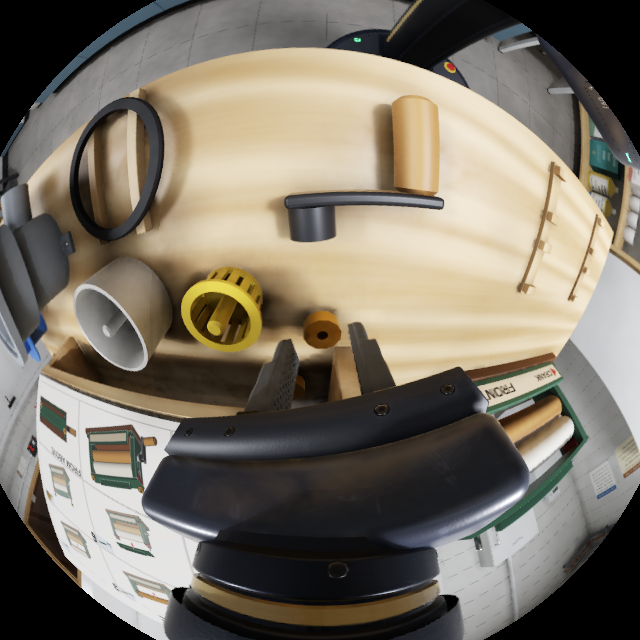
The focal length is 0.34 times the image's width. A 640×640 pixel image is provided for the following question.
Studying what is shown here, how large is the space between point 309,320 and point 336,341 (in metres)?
0.028

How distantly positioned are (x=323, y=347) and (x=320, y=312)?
2.9 cm

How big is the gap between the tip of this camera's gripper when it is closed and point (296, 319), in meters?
0.035

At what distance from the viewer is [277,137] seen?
0.315 feet

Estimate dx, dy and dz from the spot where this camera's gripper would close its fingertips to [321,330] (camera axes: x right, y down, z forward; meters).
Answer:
(-0.001, -0.009, 0.009)

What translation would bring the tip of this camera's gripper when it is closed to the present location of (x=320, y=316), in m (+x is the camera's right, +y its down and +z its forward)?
(-0.001, -0.019, 0.007)

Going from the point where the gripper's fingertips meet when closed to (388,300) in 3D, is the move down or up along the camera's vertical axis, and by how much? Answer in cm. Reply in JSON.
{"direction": "up", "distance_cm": 3.3}

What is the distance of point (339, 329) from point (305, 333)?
0.086ft

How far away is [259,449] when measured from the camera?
0.176ft

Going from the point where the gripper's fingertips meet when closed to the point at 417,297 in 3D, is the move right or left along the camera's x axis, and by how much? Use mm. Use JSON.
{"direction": "right", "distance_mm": 81}

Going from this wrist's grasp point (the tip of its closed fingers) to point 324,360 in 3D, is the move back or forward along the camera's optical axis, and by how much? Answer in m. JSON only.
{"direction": "forward", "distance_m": 0.054}

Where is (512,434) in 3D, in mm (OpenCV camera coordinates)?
(273, 163, 189)

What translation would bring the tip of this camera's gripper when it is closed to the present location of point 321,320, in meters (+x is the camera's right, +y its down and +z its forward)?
(-0.001, -0.016, 0.003)

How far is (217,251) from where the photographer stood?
0.452 ft

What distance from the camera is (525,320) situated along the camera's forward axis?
200 mm

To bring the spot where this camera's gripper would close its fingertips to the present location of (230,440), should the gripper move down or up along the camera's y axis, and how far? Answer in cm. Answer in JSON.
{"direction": "down", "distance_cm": 2.3}

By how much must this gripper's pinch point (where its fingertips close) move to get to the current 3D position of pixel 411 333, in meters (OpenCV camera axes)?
(0.086, -0.004, 0.040)

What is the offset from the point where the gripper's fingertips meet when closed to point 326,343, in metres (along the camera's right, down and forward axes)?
(0.003, 0.002, 0.017)

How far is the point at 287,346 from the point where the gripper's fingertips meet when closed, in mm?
27

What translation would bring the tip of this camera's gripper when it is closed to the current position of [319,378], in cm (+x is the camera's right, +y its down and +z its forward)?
(-0.2, 4.6, 7.1)
